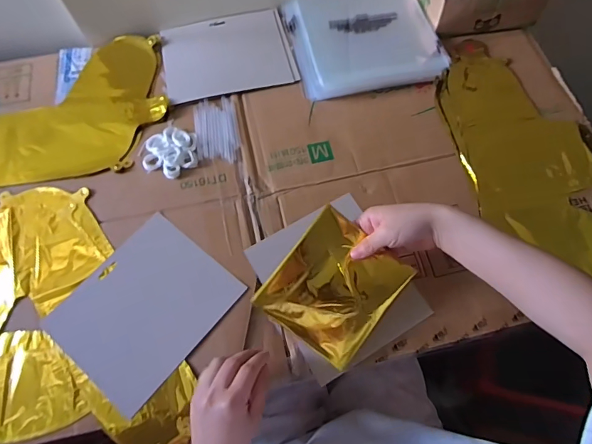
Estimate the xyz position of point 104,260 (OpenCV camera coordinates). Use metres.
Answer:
(-0.248, 0.050, 0.535)

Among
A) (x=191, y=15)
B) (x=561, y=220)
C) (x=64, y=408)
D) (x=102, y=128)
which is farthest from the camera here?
(x=191, y=15)

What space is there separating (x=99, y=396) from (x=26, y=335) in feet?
0.394

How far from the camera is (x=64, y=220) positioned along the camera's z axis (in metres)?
0.551

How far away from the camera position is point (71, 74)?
0.658 meters

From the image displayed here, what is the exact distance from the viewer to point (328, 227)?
47.1 centimetres

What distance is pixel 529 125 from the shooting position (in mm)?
595

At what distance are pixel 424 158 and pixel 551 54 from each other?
2.800 ft

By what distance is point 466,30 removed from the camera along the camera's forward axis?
66.6 cm

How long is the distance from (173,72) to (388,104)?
1.123 ft

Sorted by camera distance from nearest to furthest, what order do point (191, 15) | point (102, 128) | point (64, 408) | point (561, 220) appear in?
point (64, 408)
point (561, 220)
point (102, 128)
point (191, 15)

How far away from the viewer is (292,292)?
46.8cm

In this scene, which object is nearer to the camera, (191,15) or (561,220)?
(561,220)

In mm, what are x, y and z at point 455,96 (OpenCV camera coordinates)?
(252, -197, 627)

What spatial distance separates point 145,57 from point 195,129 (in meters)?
0.171

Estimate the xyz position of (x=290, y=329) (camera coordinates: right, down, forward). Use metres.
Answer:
(-0.006, 0.124, 0.467)

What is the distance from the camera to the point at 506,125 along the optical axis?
0.600 metres

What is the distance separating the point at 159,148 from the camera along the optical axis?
0.582 meters

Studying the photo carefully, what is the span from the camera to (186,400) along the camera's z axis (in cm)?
47.0

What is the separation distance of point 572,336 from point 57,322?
575 mm

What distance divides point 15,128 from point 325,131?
0.466 m

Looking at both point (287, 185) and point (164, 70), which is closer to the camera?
point (287, 185)
